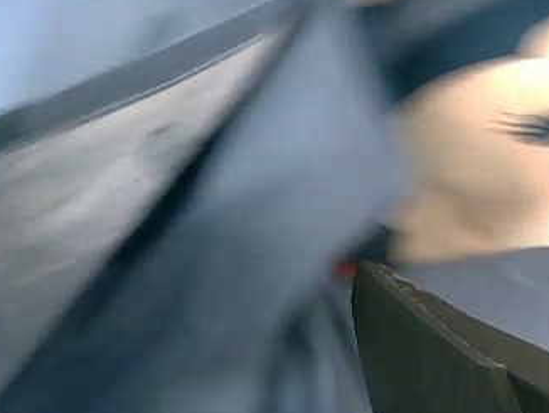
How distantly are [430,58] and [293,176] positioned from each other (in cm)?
8.4

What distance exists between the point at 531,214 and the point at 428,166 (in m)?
0.049

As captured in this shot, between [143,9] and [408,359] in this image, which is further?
[143,9]

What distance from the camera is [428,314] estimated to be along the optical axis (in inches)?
4.39

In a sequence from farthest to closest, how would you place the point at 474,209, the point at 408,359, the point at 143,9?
the point at 474,209 > the point at 143,9 > the point at 408,359

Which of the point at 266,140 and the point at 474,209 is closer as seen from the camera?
the point at 266,140

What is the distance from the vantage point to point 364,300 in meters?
0.145

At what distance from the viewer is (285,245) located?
191 millimetres

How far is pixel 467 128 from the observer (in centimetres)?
24.8

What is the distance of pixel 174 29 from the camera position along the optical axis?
180 mm

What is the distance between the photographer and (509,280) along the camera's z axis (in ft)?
0.859

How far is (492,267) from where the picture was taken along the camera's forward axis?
264mm

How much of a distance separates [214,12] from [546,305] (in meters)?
0.166

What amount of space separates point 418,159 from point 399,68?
0.034 m

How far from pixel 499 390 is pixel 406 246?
181 millimetres

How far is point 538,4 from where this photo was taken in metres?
0.226

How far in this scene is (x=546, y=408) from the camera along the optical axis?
76 millimetres

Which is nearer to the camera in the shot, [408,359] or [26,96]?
[408,359]

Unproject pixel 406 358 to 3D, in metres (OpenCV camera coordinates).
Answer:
(0.022, 0.026, 0.117)

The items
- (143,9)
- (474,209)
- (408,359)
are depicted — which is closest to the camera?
(408,359)

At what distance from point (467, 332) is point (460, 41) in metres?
0.155

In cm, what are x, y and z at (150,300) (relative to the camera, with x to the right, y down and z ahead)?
(-3.6, 2.7, 18.9)

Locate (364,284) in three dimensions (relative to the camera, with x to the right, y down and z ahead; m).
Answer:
(0.019, 0.016, 0.145)
